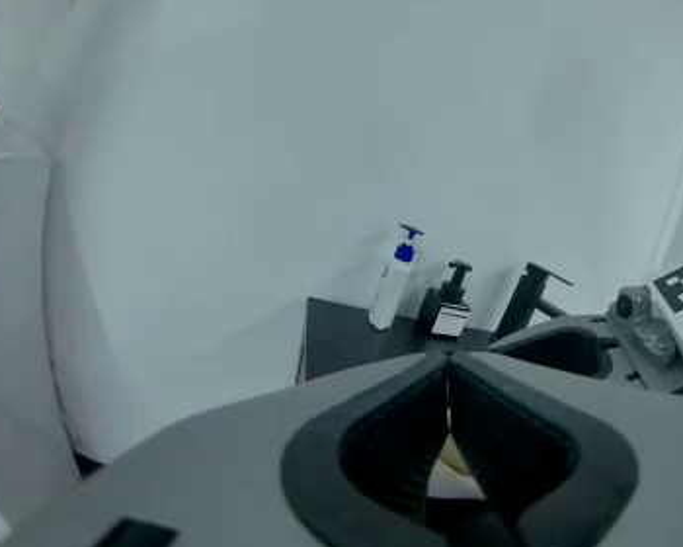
Tell me how far into the scene the point at (397, 100) sits, measured from the camera. (Unit: metres) Round it. Answer in a sentence.
Seen from the camera, the point at (397, 100) lies at a depth of 0.42 meters.
what depth is the point at (615, 198) at
(Unit: metres) Round it. Tell me briefly.
The scene depth at the point at (615, 198) is 0.50 meters.
How far off is the faucet at (529, 295) from whoever took this picture in metres? Round it. Answer in a sentence.
The distance from the camera to the faucet at (529, 295) is 0.50 meters.
What's the distance to the point at (203, 127) from the camera position in metres? Round it. Answer in a sentence.
Measured from the camera, the point at (203, 127) is 0.42 meters away.
dist the faucet at (529, 295) to the point at (397, 100) in metres? Round it. Answer in a sentence.
From the faucet at (529, 295) to the point at (397, 100) it is 0.44 meters.
Tell me the distance from the camera to the point at (494, 73). (Unit: metres) Round it. Answer in a sentence.
From the lens, the point at (494, 73) is about 0.40 meters away.
